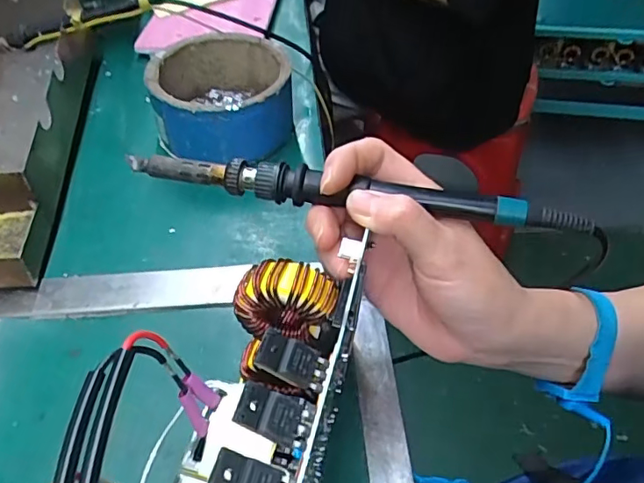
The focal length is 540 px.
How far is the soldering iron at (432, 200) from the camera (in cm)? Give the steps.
Edge pixels: (126, 162), (601, 230)
Actual span across the line of sight ≈ 24.2 cm
Apparent span = √((601 − 126)² + (230 − 162)²) = 480 px
Depth = focal length × actual span / apparent span = 540 × 24.2 / 480 = 27.2 cm
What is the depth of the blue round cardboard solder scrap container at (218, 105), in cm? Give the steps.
Edge pixels: (144, 84), (291, 84)
Actual span across the line of sight ≈ 13.0 cm
Apparent span = 291 − 144 = 147 px
Depth = focal length × actual span / apparent span = 540 × 13.0 / 147 = 47.8 cm
